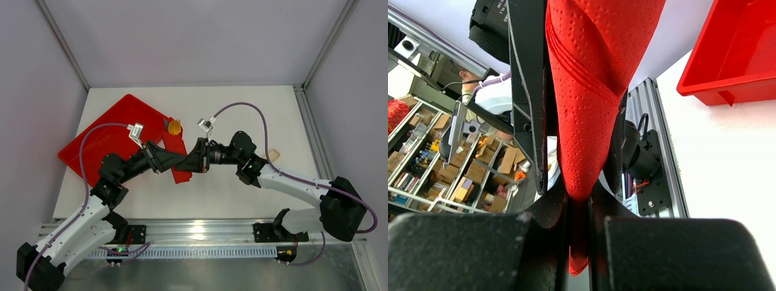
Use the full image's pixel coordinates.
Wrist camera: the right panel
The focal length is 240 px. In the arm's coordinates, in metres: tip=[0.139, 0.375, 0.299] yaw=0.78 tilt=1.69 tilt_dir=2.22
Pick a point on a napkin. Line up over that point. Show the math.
Napkin: at (594, 91)
Where the gripper would land: (771, 288)
Gap right in the image ≈ 0.062 m (measured parallel to the ground, though from here the point appears left of the landing spot)
Gap up in the image ≈ -0.037 m (measured parallel to the ground, though from here the point appears above the landing spot)
Image right, in the arm's axes = (cos(yaw), sin(yaw)) = (cos(0.78), sin(0.78)) = (0.711, 0.703)
Image up, in the arm's axes = (-sin(yaw), cos(yaw)) = (-0.703, 0.711)
Move = gap right · image right + gap up · image up = 0.062 · (0.711, 0.703) + (-0.037) · (-0.703, 0.711) = (0.070, 0.017) m
New position = tip + move = (0.139, 0.375) + (0.070, 0.017) = (0.209, 0.392) m
Distance to move = √(0.070² + 0.017²) = 0.072 m
Lined up before the move (within 0.02 m)? 0.072 ≥ 0.02, so no
